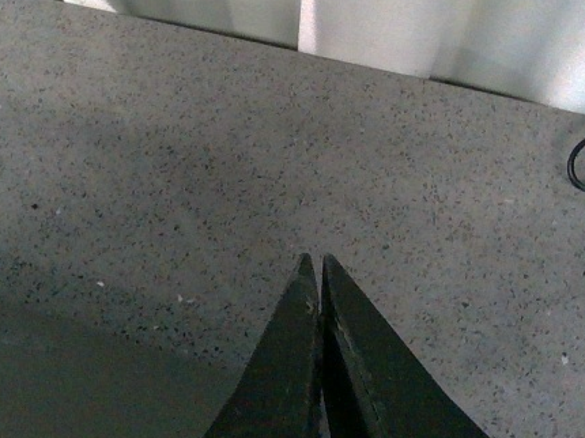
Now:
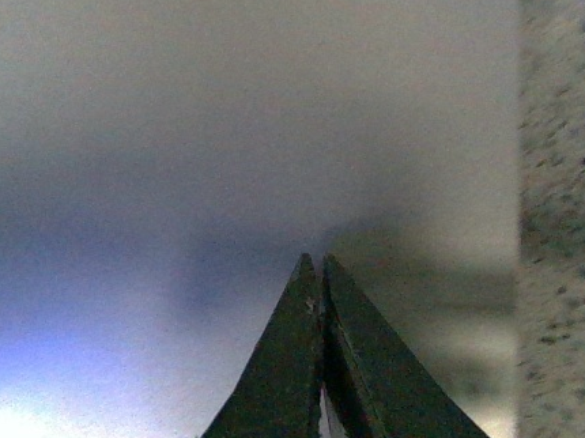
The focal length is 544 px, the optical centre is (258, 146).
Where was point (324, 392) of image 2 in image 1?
on the gripper
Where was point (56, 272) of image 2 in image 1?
out of view
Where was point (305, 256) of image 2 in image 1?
on the gripper
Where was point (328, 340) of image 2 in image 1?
on the gripper
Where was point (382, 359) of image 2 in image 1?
on the gripper
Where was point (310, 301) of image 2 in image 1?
on the gripper
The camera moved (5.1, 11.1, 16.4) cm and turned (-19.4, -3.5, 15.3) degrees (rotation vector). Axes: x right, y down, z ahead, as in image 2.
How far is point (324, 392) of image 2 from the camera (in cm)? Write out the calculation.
In image 1: it moves with the camera, so can't triangulate
Depth by eye ≈ 8.8 cm
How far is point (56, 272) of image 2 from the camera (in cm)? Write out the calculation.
In image 1: out of view, so can't triangulate
Depth by eye ≈ 10.9 cm
